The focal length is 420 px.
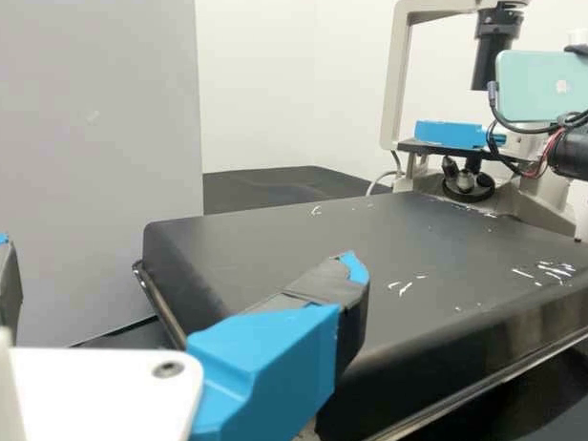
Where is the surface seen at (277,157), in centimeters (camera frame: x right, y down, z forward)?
(-5.7, -21.4, 145.5)

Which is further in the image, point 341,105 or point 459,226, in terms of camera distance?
point 341,105

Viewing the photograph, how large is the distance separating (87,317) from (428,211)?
0.366m

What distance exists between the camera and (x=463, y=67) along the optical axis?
1.039m

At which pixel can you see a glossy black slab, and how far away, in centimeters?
(375,265), 32.7 centimeters

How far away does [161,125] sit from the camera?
420 mm

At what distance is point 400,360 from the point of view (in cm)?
22.6

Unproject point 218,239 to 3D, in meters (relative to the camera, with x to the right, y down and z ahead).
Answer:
(-0.066, 0.016, 0.372)

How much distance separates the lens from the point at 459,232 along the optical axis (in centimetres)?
40.5

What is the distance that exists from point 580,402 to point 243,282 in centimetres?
28.2

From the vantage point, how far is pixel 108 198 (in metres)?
0.406

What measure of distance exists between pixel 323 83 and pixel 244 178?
17.12 inches

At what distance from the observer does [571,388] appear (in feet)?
1.169

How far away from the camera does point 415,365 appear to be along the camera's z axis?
9.12 inches

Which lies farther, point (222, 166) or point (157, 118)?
point (222, 166)

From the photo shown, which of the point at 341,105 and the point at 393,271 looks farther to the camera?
the point at 341,105

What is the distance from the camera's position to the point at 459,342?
24.9 centimetres

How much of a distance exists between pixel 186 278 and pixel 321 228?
5.63 inches
